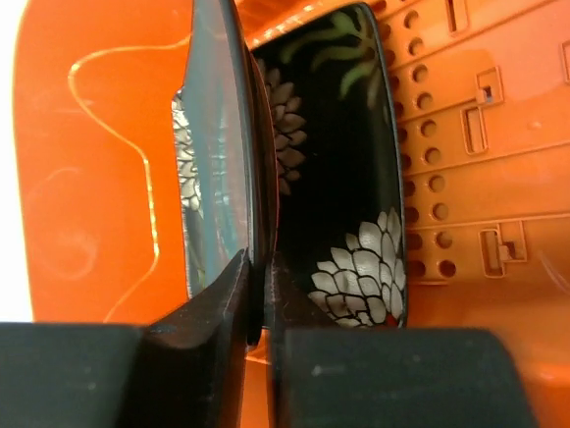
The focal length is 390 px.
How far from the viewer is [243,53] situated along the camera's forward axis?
0.492 ft

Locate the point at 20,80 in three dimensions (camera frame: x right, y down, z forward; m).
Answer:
(-0.201, -0.102, 0.285)

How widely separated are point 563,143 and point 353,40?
0.392 feet

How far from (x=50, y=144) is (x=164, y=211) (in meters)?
0.109

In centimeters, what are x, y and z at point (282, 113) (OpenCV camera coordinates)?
(-0.2, -6.9, 26.6)

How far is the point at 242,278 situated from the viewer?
4.60 inches

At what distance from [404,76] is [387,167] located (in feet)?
0.179

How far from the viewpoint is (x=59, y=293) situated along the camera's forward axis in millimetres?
298

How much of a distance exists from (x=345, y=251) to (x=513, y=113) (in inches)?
4.59

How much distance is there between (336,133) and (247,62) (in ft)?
0.332

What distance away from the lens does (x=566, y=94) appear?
17.0cm

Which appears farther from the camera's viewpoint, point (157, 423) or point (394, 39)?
point (394, 39)

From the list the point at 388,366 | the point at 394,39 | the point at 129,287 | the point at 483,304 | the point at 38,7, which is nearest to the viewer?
the point at 388,366

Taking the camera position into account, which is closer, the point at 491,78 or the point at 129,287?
the point at 491,78

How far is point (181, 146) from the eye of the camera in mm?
320

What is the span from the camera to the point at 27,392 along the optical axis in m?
0.029

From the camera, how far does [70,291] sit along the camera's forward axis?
0.995ft

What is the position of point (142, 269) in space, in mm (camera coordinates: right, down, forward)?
(-130, 51, 346)

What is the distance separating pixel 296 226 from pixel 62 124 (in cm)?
21.2

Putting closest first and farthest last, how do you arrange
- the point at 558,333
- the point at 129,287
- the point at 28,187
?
the point at 558,333
the point at 28,187
the point at 129,287

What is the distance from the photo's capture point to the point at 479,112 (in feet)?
0.642

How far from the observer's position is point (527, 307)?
0.614ft
